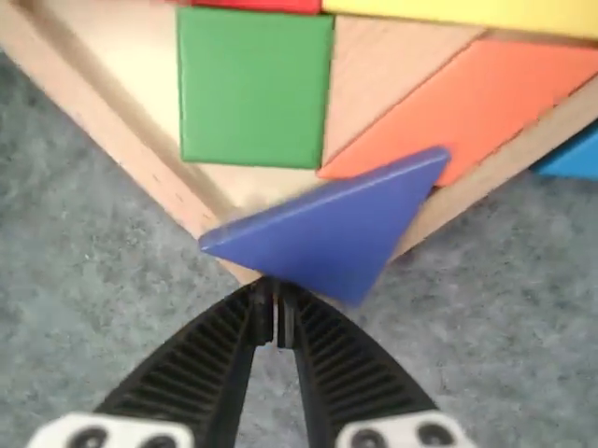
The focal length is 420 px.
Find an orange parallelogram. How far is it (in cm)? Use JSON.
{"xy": [466, 93], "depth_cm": 10.1}
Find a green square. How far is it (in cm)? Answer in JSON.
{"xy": [255, 86], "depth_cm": 9.9}
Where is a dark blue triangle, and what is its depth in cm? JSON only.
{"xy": [327, 237], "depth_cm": 11.1}
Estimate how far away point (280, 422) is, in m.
0.152
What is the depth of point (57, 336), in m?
0.138
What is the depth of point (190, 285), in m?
0.131
